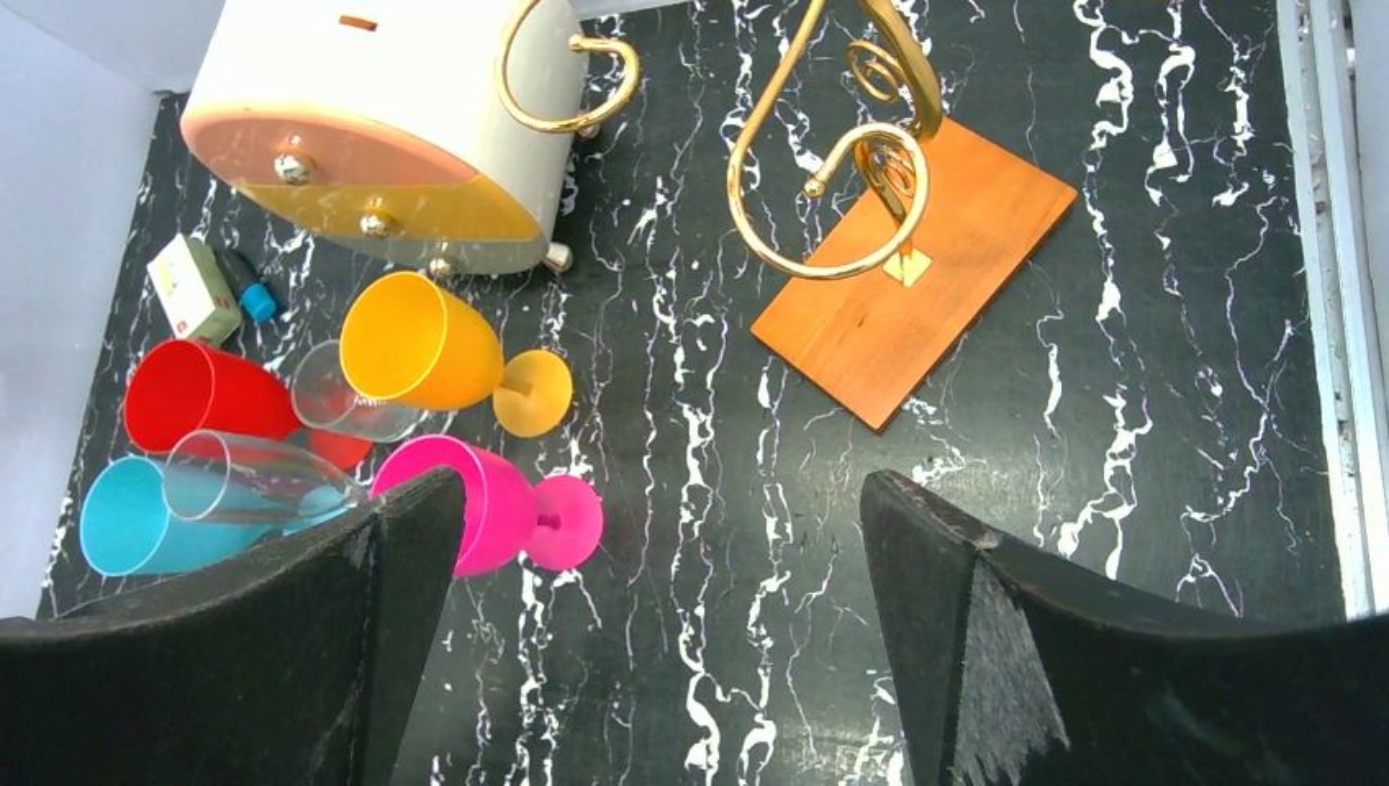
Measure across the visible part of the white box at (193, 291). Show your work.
Actual span ≈ 6.6 cm
Edges: (163, 306), (224, 277)
Span in pixels = √((224 - 163)² + (306 - 277)²) = 68 px
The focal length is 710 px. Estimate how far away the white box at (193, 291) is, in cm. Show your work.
Distance from the camera = focal length × actual span / span in pixels = 710 × 6.6 / 68 = 68.9 cm
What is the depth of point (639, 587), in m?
0.532
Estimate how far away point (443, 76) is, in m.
0.420
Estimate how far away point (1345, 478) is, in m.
0.414
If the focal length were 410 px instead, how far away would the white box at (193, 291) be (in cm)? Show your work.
Distance from the camera = focal length × actual span / span in pixels = 410 × 6.6 / 68 = 39.8 cm
